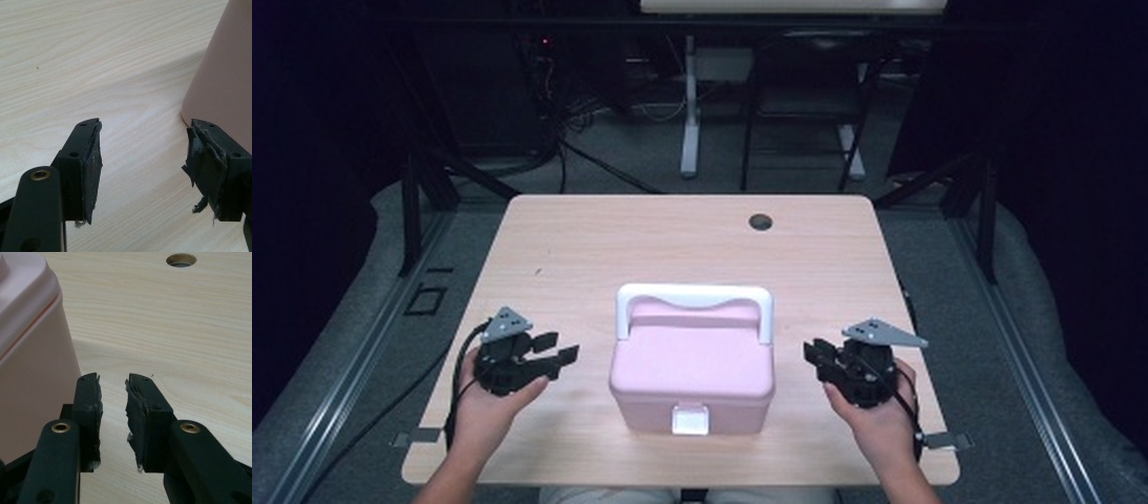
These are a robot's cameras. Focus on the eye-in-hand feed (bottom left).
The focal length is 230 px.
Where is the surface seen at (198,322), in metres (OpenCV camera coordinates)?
(0.091, -0.072, 0.310)

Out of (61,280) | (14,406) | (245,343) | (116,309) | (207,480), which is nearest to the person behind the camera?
(207,480)

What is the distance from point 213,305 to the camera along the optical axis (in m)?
0.328

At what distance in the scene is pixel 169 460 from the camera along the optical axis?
0.079m

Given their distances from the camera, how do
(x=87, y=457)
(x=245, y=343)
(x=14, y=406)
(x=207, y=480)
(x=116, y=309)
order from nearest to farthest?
(x=207, y=480) < (x=87, y=457) < (x=14, y=406) < (x=245, y=343) < (x=116, y=309)

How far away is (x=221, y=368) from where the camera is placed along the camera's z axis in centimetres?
26.2

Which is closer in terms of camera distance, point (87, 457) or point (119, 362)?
point (87, 457)

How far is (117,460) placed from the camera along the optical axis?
0.662ft

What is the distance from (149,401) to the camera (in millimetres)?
82

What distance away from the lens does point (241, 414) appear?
22.7cm

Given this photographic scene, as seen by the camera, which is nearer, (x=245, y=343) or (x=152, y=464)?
(x=152, y=464)

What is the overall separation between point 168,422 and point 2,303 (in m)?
0.096

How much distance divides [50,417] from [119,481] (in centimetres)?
7.9

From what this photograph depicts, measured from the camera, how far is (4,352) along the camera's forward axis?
10.8cm

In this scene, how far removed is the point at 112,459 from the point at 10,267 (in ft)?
0.547

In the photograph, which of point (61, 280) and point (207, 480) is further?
point (61, 280)

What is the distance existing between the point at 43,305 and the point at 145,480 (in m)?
0.155

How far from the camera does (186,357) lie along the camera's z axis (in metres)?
0.273

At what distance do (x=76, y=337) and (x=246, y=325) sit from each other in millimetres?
213

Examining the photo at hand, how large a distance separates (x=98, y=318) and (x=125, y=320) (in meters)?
0.039

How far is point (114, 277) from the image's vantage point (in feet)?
1.267

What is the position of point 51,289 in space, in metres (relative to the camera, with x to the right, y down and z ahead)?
(-0.044, -0.053, 0.131)

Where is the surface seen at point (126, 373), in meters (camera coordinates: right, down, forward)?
(0.000, -0.005, 0.261)
